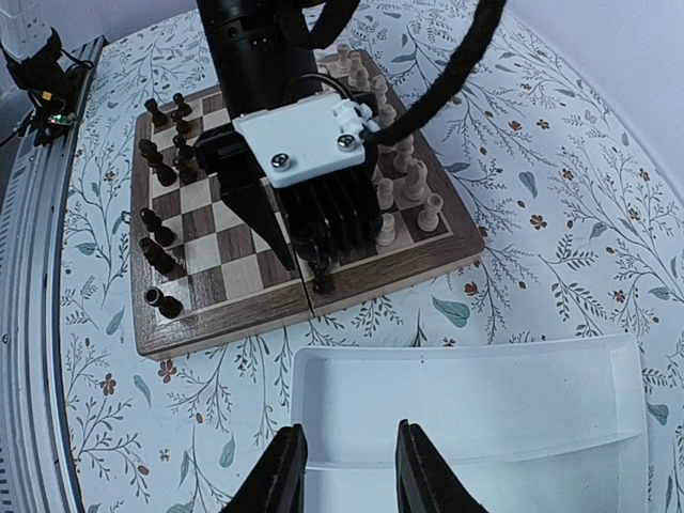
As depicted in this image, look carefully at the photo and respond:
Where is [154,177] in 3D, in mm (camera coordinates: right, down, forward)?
(-185, -74, 319)

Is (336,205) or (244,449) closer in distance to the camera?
(336,205)

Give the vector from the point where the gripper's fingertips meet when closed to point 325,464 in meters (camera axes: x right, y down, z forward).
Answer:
(-0.014, 0.095, 0.133)

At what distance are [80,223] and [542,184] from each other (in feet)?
1.616

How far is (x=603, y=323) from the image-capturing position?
0.260 m

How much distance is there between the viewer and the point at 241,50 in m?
0.159

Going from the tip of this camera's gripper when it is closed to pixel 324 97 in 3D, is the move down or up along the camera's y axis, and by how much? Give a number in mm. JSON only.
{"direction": "up", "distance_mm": 123}

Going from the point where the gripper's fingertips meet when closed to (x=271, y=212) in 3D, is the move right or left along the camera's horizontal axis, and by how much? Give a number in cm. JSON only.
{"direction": "left", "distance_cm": 4.2}

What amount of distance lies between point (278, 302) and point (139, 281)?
12.5 centimetres

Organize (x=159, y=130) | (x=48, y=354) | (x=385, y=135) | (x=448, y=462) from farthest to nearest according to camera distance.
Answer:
(x=159, y=130)
(x=48, y=354)
(x=448, y=462)
(x=385, y=135)

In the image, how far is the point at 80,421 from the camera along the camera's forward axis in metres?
0.240

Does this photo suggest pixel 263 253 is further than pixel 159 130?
No

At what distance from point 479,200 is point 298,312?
0.630ft

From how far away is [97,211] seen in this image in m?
0.337

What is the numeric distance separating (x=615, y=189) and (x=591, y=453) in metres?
0.272

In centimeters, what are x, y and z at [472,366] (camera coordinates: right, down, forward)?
(9.7, 8.4, 25.4)

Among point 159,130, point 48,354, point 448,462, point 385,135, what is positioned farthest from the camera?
point 159,130

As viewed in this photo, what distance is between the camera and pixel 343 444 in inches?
9.20

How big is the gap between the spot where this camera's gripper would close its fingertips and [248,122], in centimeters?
12.9

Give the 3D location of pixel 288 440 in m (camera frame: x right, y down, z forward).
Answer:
(-0.014, 0.047, 0.083)

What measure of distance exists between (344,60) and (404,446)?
395 mm

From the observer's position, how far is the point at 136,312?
0.849ft

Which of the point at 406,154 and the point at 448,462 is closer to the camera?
the point at 448,462

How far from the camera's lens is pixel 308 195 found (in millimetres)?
125

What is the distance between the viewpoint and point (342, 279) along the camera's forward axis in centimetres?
26.3

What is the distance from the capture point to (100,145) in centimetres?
38.4

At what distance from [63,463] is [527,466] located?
0.388 metres
